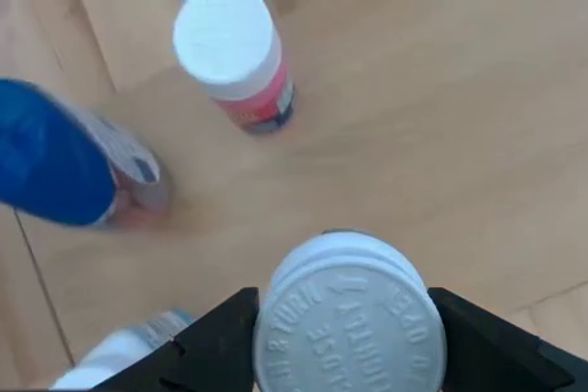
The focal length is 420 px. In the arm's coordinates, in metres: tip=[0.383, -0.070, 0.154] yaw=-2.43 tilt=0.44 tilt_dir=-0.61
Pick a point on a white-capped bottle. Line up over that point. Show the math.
White-capped bottle: at (343, 339)
Going straight down, the gripper lands at: (348, 304)
Error right in the image ≈ -0.001 m
Error up in the image ≈ -0.006 m
Image right, in the arm's axes = (cos(yaw), sin(yaw)) = (cos(-2.43), sin(-2.43)) = (-0.757, -0.653)
Image up, in the arm's axes = (-sin(yaw), cos(yaw)) = (0.653, -0.757)
Move = error right × image right + error up × image up = -0.001 × (-0.757, -0.653) + (-0.006) × (0.653, -0.757) = (-0.003, 0.005) m
New position = tip + move = (0.383, -0.070) + (-0.003, 0.005) = (0.380, -0.065) m
Distance to move = √((-0.003)² + 0.005²) = 0.006 m
Lined up before the move (within 0.02 m)? 0.006 < 0.02, so yes
